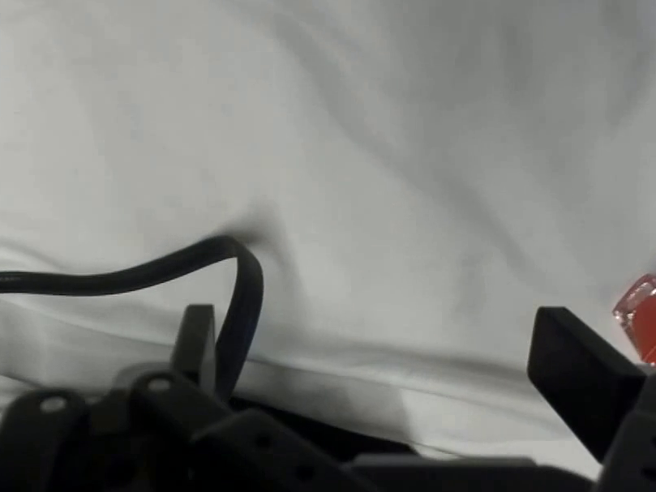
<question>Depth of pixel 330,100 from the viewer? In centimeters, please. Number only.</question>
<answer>29.2</answer>
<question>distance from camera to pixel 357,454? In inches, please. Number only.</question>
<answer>14.0</answer>
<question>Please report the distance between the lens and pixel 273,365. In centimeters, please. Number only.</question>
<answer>35.5</answer>
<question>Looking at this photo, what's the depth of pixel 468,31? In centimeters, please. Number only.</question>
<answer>27.3</answer>
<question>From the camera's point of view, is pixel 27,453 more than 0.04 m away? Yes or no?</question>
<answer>Yes.</answer>
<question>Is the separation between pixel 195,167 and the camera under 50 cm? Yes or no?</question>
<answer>Yes.</answer>
